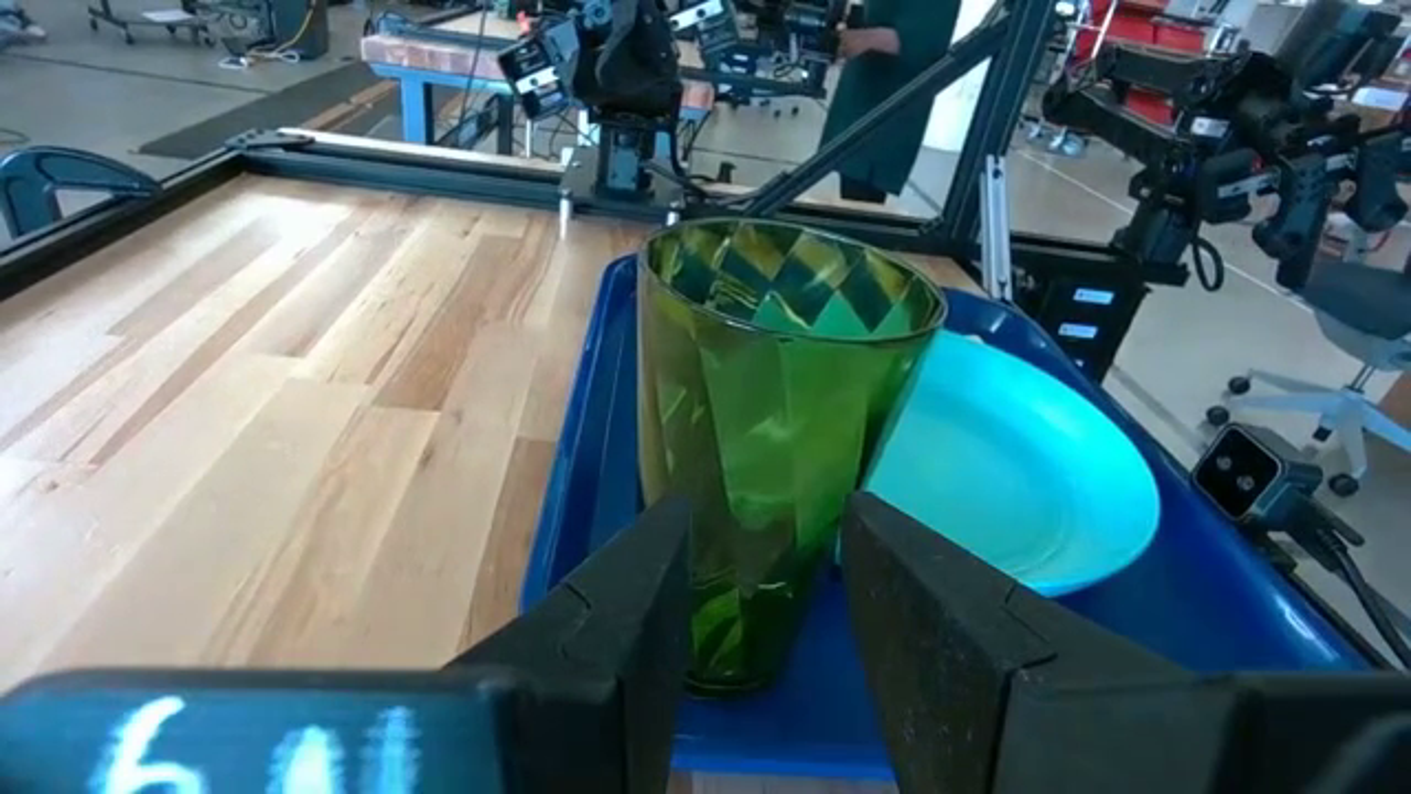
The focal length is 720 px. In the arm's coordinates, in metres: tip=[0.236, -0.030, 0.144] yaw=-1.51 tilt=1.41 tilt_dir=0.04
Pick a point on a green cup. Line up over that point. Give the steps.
Green cup: at (757, 400)
Going straight down, the gripper lands: below the picture
Gap right in the picture ≈ 0.006 m
Gap up in the picture ≈ 0.081 m
Picture right, in the arm's axes = (cos(yaw), sin(yaw)) = (cos(-1.51), sin(-1.51)) = (0.061, -0.998)
Picture up, in the arm's axes = (-sin(yaw), cos(yaw)) = (0.998, 0.061)
Move = gap right × picture right + gap up × picture up = 0.006 × (0.061, -0.998) + 0.081 × (0.998, 0.061) = (0.081, -0.001) m
Target = tip + move = (0.236, -0.030) + (0.081, -0.001) = (0.317, -0.031) m
Distance to move = √(0.081² + (-0.001)²) = 0.081 m
Lined up to begin with (within 0.02 m)? 0.081 ≥ 0.02, so no
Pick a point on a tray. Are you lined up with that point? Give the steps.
Tray: at (1198, 603)
Going straight down, the gripper lands: below the picture
Gap right in the picture ≈ 0.257 m
Gap up in the picture ≈ 0.175 m
Picture right, in the arm's axes = (cos(yaw), sin(yaw)) = (cos(-1.51), sin(-1.51)) = (0.061, -0.998)
Picture up, in the arm's axes = (-sin(yaw), cos(yaw)) = (0.998, 0.061)
Move = gap right × picture right + gap up × picture up = 0.257 × (0.061, -0.998) + 0.175 × (0.998, 0.061) = (0.190, -0.246) m
Target = tip + move = (0.236, -0.030) + (0.190, -0.246) = (0.426, -0.276) m
Distance to move = √(0.190² + (-0.246)²) = 0.311 m
Lined up (within 0.02 m)? 0.311 ≥ 0.02, so no
